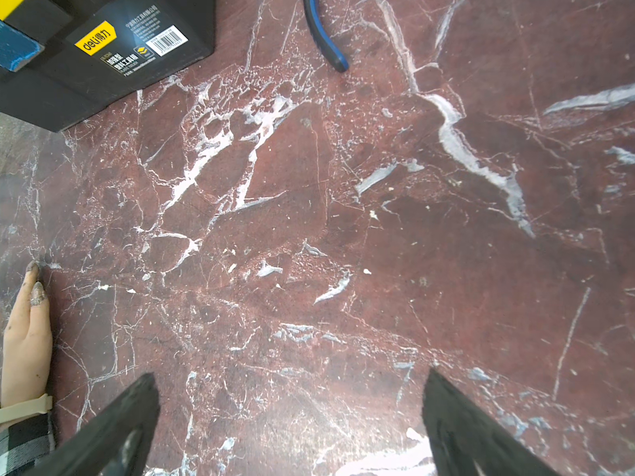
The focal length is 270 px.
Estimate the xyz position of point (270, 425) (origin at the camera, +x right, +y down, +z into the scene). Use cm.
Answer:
(-3.9, 14.1, 21.5)

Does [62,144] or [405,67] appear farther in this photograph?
[62,144]

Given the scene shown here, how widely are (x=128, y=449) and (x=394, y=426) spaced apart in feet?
0.543

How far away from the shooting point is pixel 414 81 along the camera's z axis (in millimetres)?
213

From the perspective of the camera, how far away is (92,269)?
0.319 m

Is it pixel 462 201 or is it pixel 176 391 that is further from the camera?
pixel 176 391

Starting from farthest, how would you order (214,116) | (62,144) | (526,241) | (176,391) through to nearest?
(62,144) → (214,116) → (176,391) → (526,241)

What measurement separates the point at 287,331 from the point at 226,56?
279mm

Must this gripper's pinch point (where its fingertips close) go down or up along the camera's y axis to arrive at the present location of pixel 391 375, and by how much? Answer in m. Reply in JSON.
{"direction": "down", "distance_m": 0.038}

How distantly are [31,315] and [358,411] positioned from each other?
41.0 centimetres

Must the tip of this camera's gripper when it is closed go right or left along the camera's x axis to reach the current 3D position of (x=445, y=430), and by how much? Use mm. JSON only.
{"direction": "right", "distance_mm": 49}

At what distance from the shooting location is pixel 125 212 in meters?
0.311

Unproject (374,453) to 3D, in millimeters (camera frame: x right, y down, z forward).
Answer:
(37, 137, 189)

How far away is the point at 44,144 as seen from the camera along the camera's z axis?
1.337 ft

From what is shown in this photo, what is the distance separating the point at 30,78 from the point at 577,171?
0.525 m

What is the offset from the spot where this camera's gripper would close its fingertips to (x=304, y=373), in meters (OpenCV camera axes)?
(-0.001, 0.050, 0.116)

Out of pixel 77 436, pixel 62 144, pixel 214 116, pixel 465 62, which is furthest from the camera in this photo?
pixel 62 144

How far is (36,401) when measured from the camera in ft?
0.939

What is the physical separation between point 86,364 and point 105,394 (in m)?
0.049

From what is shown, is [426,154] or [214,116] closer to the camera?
[426,154]

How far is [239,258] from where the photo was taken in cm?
24.5

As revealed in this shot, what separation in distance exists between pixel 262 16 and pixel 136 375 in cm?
38.2

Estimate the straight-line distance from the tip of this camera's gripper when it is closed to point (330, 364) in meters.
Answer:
0.119

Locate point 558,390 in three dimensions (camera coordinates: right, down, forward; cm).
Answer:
(13.2, 7.9, 16.5)

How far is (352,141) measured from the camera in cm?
22.3

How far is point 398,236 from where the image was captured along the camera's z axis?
20.3 centimetres

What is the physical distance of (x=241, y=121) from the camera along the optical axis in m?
0.266
